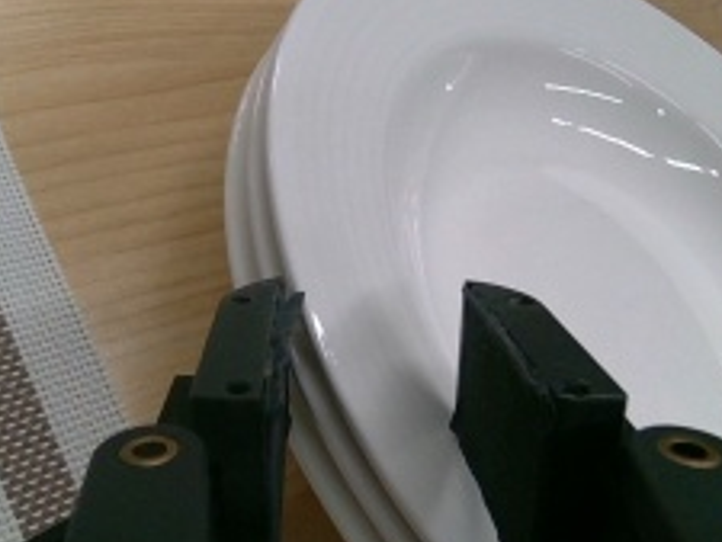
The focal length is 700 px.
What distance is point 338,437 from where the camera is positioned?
0.305ft

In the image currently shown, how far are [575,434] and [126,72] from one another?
157 mm

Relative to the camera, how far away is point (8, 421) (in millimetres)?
124

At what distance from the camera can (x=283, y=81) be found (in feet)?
0.389

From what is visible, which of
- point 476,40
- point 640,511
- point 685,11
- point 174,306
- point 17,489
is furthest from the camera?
point 685,11

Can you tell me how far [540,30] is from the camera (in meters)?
0.191

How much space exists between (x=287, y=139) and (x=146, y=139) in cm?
7.9

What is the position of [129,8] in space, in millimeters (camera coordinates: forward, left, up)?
(197, 66, 75)

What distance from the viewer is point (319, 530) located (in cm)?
14.4

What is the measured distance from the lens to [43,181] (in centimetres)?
15.4

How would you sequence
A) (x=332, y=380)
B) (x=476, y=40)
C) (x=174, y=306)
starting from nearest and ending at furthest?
(x=332, y=380), (x=174, y=306), (x=476, y=40)

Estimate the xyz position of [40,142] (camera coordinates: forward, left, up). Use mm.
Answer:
(159, 75, 30)

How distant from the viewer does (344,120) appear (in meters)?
0.126

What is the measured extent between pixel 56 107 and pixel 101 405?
7.7cm

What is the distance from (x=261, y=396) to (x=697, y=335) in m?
0.159

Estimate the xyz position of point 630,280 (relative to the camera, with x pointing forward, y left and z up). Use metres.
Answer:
(0.194, -0.073, -0.003)

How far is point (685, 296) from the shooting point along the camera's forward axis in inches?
7.82

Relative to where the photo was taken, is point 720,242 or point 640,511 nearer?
point 640,511

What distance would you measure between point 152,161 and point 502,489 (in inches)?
4.94

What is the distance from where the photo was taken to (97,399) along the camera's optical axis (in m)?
0.135

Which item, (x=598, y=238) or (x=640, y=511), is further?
(x=598, y=238)

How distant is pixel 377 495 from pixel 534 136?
0.133 metres
